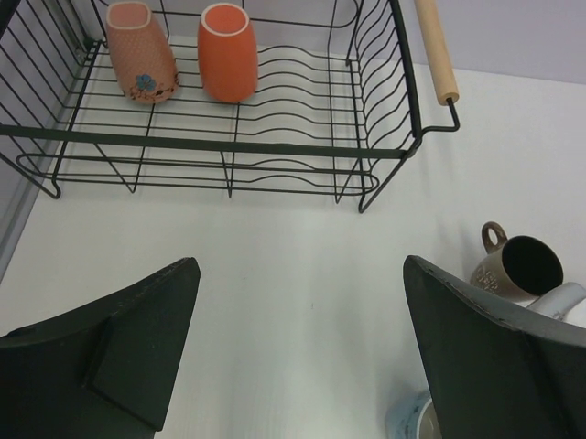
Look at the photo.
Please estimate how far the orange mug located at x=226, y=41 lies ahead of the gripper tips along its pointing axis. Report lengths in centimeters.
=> 35.3cm
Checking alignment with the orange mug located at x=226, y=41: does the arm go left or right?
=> Left
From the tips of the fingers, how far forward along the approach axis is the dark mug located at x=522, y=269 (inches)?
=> 5.5in
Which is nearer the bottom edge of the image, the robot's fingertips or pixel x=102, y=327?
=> Pixel x=102, y=327
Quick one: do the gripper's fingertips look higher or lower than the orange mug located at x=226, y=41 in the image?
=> Lower
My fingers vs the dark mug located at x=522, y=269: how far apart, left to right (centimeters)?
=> Right by 25.5cm
